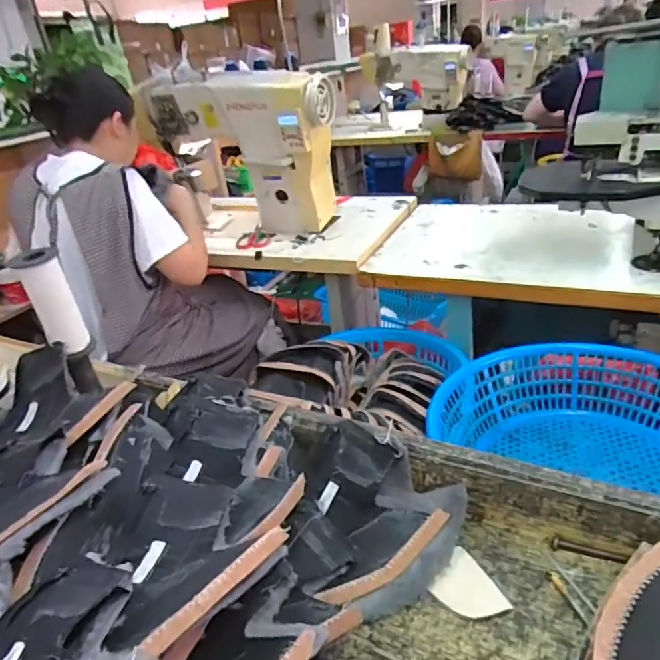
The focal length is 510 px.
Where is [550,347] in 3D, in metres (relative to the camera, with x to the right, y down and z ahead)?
(0.451, 0.036, 1.053)

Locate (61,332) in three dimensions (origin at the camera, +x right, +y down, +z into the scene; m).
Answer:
(-0.358, 0.003, 0.686)

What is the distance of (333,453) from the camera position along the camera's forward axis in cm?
61.1

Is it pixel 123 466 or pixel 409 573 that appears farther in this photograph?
pixel 123 466

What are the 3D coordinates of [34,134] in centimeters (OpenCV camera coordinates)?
(-111.3, -73.7, 194.3)

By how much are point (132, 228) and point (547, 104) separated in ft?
6.158

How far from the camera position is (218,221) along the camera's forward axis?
161.8 centimetres

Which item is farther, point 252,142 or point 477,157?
point 477,157

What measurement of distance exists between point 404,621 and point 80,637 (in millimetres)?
285

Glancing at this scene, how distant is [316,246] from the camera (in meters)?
1.374

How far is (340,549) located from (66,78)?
120.7 centimetres

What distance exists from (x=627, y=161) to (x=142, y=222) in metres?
1.034

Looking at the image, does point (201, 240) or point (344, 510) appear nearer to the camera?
point (344, 510)

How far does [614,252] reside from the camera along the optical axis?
47.04 inches

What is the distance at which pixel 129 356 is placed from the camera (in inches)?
49.46

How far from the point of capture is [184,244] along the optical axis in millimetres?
1221

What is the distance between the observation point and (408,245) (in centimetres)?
136.1

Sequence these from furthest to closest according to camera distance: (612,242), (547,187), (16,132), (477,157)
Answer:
(477,157) → (16,132) → (612,242) → (547,187)

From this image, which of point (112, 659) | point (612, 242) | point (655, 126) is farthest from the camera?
point (612, 242)

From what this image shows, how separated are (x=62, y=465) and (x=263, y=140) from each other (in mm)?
996

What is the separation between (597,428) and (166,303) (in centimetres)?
102.3

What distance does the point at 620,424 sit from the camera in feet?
3.254

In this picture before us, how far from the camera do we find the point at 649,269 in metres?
1.094
